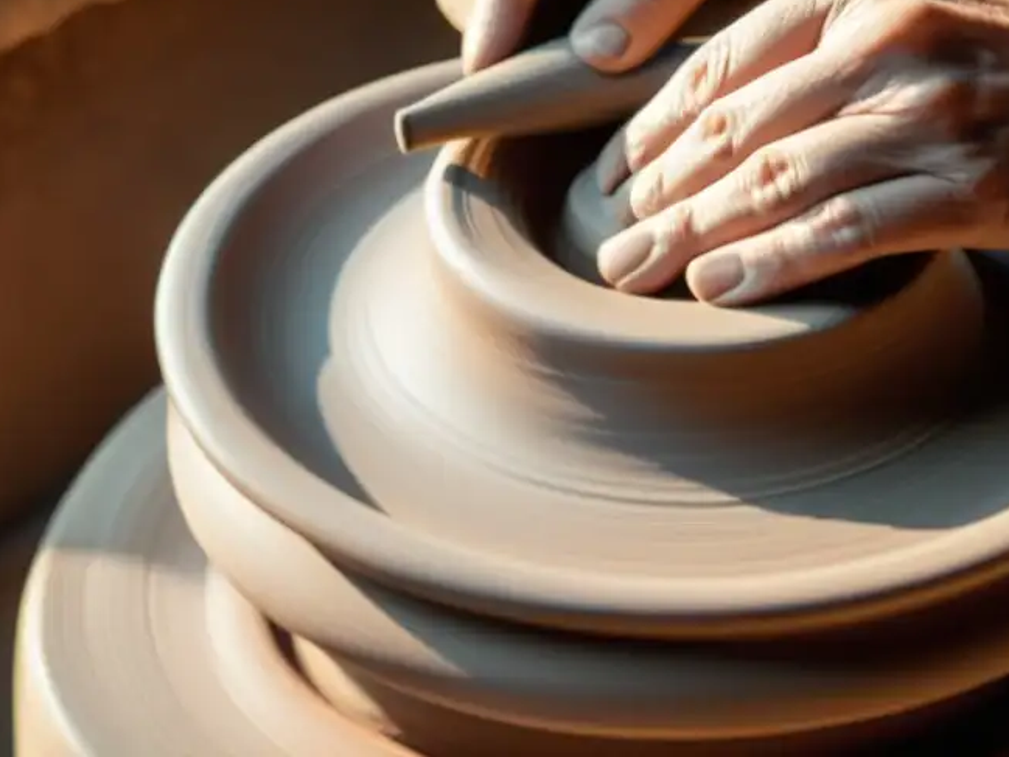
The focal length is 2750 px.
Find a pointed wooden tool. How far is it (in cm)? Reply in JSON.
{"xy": [534, 95], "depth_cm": 75.7}
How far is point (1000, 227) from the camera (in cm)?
72.4
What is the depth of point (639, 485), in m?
0.698
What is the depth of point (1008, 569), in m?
0.660
